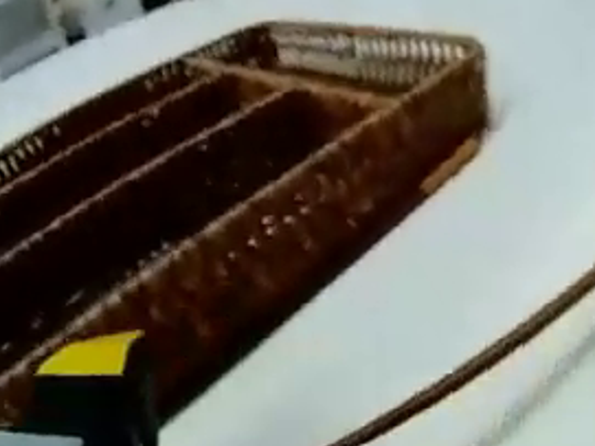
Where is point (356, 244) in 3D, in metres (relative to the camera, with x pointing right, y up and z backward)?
(0.023, -0.009, -0.184)

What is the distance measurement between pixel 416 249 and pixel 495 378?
0.060 metres

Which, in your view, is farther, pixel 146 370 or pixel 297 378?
pixel 297 378

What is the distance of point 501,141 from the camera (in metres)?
0.194

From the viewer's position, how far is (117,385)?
0.092 metres

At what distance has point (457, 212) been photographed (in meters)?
0.179

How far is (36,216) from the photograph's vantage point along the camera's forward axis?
22.8 centimetres

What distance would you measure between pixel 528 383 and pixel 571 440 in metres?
0.025

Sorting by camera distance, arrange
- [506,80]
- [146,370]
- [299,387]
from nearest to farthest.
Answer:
[146,370] < [299,387] < [506,80]

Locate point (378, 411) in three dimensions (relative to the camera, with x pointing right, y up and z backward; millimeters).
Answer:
(23, -62, -140)

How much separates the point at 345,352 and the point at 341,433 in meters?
0.029

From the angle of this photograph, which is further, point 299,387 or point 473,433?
point 299,387

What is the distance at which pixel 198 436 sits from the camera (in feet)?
0.493

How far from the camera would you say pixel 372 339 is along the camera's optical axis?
0.157 meters

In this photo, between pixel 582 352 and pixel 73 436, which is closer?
pixel 73 436

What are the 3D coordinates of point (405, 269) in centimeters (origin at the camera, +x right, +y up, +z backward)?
(4.0, -1.8, -17.0)

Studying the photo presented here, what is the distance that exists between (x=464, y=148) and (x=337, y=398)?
0.124 metres

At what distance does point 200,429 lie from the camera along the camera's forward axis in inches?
5.99

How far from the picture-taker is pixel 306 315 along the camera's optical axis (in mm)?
170

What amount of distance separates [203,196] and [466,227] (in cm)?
12.0

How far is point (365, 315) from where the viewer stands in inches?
6.42

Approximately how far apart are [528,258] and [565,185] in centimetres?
4.0

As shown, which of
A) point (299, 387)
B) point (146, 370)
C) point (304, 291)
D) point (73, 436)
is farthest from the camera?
point (304, 291)
